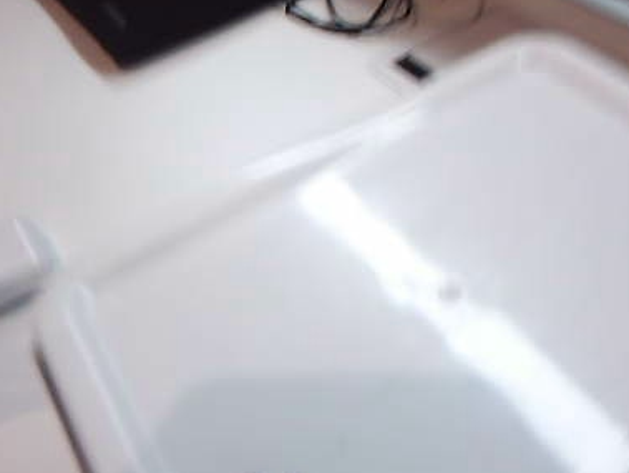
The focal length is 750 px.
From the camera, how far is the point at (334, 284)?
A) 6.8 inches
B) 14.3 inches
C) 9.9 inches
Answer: A) 6.8 inches
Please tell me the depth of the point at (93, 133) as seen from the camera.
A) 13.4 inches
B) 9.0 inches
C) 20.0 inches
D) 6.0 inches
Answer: C) 20.0 inches
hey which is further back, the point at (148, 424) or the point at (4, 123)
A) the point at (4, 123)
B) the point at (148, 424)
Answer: A) the point at (4, 123)
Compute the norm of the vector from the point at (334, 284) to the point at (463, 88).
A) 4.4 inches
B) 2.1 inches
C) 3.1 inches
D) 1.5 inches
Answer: C) 3.1 inches
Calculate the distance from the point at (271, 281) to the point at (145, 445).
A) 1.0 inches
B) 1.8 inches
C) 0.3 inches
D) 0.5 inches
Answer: B) 1.8 inches
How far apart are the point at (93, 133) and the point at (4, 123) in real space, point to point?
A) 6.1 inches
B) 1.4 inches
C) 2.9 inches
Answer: C) 2.9 inches
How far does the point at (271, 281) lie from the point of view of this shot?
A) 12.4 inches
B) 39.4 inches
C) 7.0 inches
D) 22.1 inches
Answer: C) 7.0 inches
